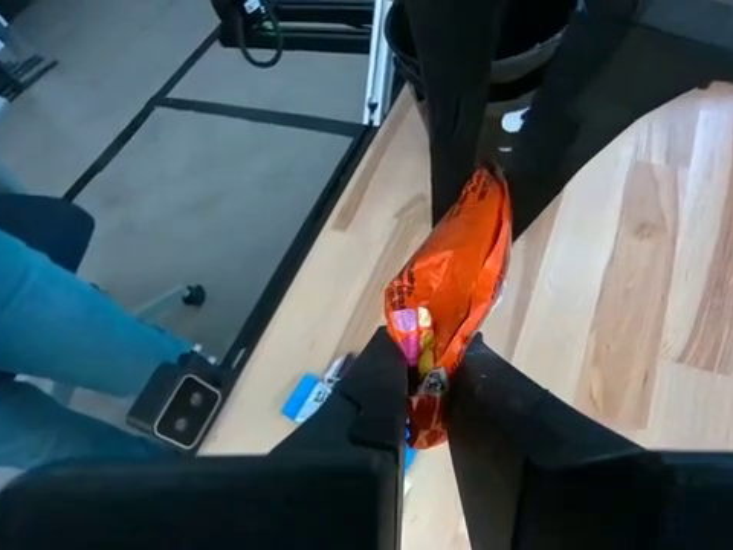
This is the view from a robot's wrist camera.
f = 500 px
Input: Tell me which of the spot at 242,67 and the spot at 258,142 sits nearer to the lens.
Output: the spot at 258,142
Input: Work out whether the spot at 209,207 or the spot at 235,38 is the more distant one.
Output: the spot at 209,207
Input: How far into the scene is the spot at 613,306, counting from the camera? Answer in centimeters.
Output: around 33.3 cm
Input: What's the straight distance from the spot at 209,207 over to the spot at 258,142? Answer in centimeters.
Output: around 32.5 cm
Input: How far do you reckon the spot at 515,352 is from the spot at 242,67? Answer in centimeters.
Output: around 221.4 cm
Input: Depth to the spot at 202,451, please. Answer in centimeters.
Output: around 35.5 cm
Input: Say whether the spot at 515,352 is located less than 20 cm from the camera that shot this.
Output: no
